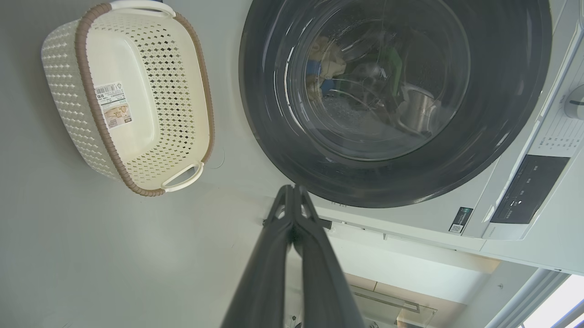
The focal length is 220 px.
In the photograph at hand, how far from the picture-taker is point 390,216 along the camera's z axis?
18.92 inches

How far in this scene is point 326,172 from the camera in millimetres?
467

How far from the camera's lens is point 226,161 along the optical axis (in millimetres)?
532

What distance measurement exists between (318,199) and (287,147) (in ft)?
0.469

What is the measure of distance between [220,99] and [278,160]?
0.582 ft

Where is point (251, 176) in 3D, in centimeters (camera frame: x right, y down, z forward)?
(-9.7, 4.5, 53.4)

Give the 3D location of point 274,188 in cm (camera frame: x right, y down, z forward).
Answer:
(-4.1, 7.3, 53.2)

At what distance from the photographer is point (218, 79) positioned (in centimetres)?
45.1

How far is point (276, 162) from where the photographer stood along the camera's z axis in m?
0.469

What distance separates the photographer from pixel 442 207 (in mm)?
435

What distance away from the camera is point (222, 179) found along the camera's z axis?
1.826 feet

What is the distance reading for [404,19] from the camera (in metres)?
0.359

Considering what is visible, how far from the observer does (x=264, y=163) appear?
0.511 m

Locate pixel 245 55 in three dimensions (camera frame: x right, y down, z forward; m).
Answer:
(-0.082, -0.183, 0.395)

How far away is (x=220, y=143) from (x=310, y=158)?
0.685 ft
